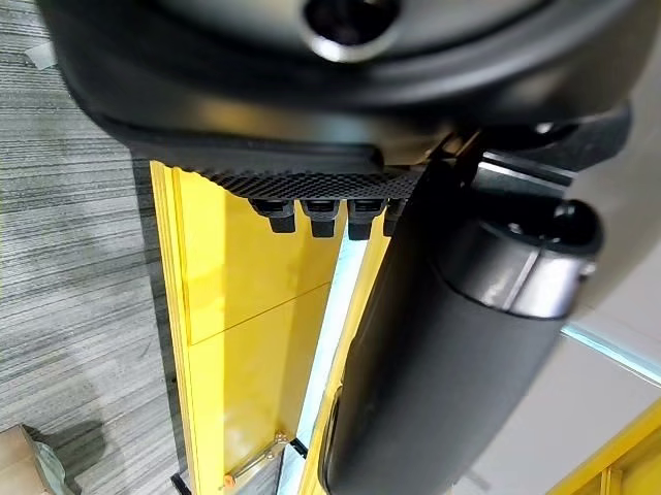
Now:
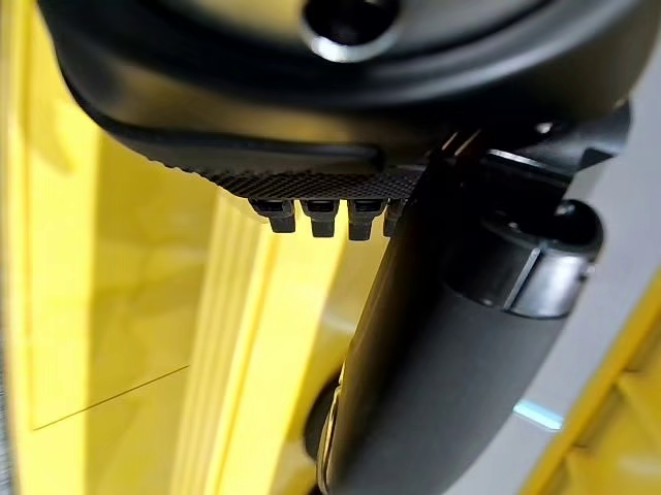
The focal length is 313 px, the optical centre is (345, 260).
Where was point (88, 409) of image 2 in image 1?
[226, 330]
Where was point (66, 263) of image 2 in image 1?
[208, 214]
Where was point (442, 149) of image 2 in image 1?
on the gripper
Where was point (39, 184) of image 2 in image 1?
hidden
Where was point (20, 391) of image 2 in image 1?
[180, 316]
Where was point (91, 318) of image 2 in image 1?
[226, 259]
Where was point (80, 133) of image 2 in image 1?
hidden
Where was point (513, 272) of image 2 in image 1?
on the gripper
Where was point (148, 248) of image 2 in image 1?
hidden
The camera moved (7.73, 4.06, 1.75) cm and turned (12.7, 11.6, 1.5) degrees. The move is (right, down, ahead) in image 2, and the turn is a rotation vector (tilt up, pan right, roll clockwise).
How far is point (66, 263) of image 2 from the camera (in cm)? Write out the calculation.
Same point in image 1: (208, 214)
Lens distortion: small
With the camera's turn undone = (208, 214) rotated by (-12.7, -11.6, -1.5) degrees = (125, 288)
Shift in x = 125 - 66 = 59 px
Pixels from centre = 125 - 345 = -220 px
Depth = (focal length * move right - pixels from centre * move ahead) / shift = (313 * 7.73 - (-220) * 1.75) / 59 = (2419.49 - (-385)) / 59 = 2804.49 / 59 = 47.5 cm
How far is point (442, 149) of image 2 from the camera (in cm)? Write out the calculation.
Same point in image 1: it moves with the camera, so can't triangulate
Estimated depth ≈ 6.1 cm
